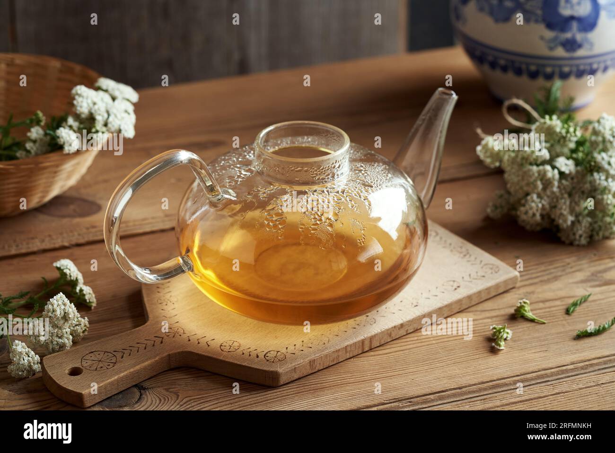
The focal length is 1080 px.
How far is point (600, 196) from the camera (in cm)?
75.7
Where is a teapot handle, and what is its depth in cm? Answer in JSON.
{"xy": [131, 190], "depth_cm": 62.4}
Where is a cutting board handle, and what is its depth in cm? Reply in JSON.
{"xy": [106, 365], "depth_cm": 62.9}
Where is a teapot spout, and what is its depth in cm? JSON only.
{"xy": [427, 145], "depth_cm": 74.8}
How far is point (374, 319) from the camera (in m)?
0.675
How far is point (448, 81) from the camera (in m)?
1.037
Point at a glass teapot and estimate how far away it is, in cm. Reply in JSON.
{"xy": [299, 218], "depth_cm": 64.7}
